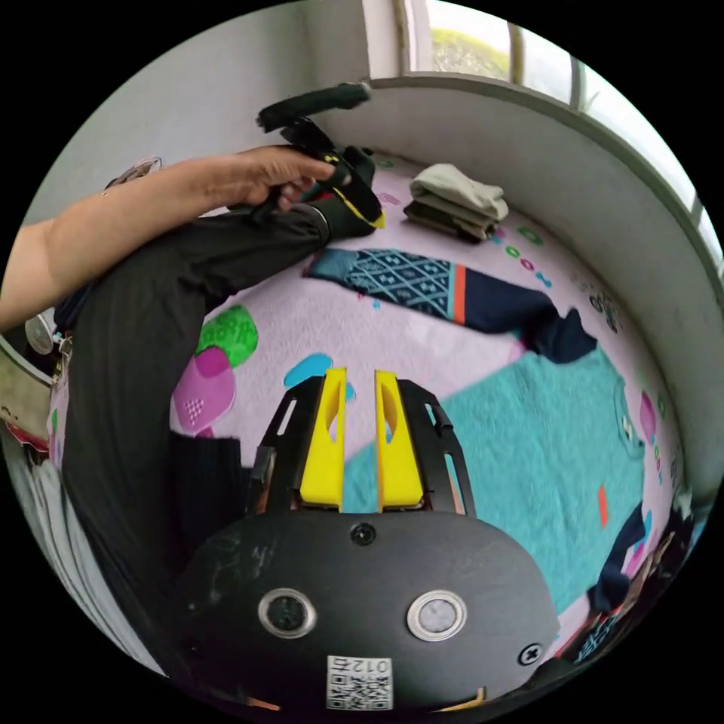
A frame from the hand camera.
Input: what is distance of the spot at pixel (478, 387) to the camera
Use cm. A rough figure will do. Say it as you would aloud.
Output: twenty-nine centimetres
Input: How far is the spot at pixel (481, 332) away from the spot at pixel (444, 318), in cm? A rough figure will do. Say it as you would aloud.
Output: seven centimetres
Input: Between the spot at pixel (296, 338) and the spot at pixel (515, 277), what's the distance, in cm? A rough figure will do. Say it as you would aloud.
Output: fifty-two centimetres
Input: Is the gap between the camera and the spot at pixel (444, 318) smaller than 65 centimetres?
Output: yes
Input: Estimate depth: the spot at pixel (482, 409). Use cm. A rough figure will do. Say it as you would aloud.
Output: twenty-seven centimetres
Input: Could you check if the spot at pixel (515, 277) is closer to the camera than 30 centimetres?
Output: no
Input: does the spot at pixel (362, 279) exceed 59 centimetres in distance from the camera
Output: no
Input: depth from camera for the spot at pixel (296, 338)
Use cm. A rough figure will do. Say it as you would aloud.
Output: thirty-five centimetres
